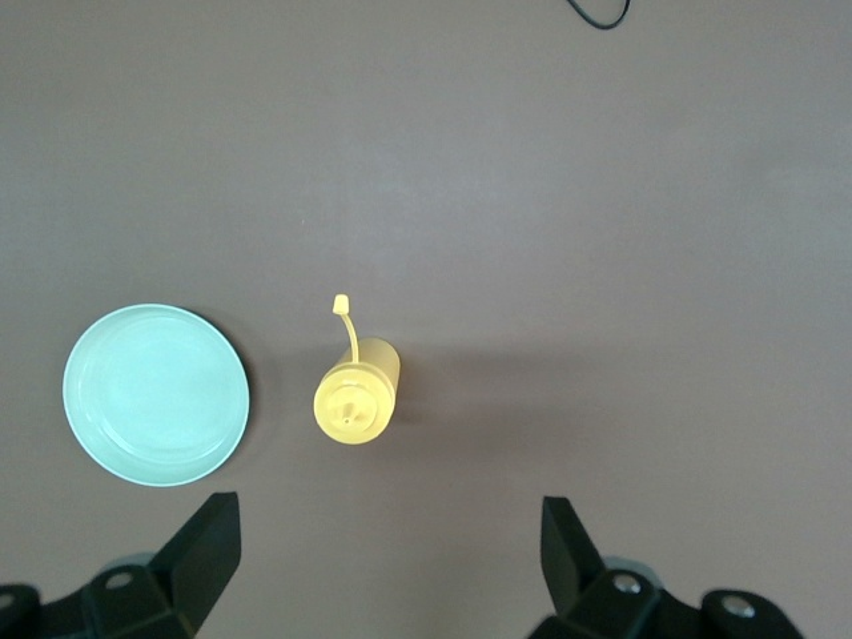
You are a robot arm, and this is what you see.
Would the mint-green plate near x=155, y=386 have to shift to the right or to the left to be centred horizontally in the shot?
Right.
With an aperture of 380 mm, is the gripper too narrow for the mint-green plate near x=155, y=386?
Nope.
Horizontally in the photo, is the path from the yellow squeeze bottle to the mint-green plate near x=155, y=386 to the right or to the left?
Left.
